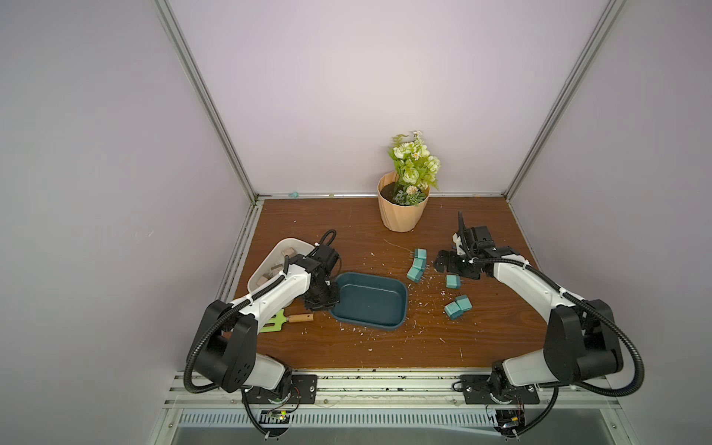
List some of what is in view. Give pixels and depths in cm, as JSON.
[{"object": "artificial green flower plant", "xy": [417, 170], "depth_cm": 92.4}, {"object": "peach ribbed flower pot", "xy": [396, 216], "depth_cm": 99.9}]
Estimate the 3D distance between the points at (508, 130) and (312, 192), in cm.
86.0
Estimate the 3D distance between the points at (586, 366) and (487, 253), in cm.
26.7
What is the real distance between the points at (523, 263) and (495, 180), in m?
0.729
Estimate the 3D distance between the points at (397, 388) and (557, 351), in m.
0.468
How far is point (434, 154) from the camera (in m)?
1.083
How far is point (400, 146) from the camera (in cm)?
93.6
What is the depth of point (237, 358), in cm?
42.5
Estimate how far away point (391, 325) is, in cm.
79.6
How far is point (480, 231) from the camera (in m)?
0.713
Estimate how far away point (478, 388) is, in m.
0.745
